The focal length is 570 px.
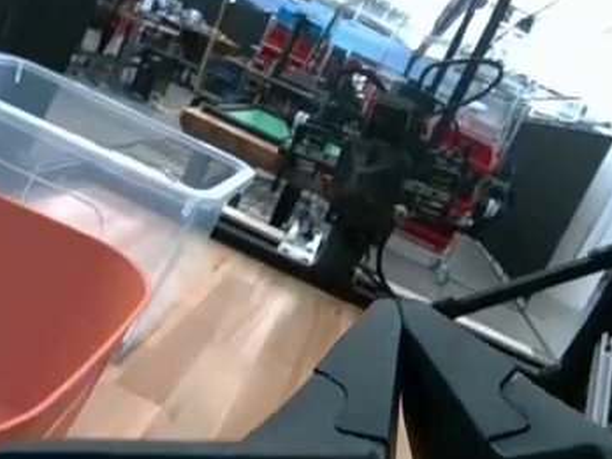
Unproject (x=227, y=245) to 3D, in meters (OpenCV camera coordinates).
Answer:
(-0.105, 0.022, 0.788)

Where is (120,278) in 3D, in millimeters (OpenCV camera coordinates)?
(-101, 27, 321)

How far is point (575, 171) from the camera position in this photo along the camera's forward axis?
4440mm

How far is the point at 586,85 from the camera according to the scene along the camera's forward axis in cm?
465.5

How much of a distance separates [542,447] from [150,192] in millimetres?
363

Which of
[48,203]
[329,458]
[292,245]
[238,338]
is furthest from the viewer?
[292,245]

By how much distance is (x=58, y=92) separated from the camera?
56.5cm

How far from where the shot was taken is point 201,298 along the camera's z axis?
0.608 metres

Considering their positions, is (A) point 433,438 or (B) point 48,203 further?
(B) point 48,203

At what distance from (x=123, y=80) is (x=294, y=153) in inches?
193.55

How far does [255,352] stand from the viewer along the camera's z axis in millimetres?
547

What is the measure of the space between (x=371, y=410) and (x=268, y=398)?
0.437 m

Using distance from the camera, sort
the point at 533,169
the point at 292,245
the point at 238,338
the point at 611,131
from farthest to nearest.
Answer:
the point at 533,169, the point at 611,131, the point at 292,245, the point at 238,338

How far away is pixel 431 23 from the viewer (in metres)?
4.719

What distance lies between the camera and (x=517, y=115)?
4.909 meters

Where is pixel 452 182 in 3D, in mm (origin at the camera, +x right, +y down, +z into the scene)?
(159, -51, 606)

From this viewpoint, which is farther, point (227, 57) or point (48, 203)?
point (227, 57)

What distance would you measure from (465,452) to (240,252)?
0.728 meters

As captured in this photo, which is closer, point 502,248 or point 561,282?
point 561,282

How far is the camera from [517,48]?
15.946 ft

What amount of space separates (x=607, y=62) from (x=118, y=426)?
17.059ft

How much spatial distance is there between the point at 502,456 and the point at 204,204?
35.6cm

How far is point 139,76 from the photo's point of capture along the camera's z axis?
510.5 cm
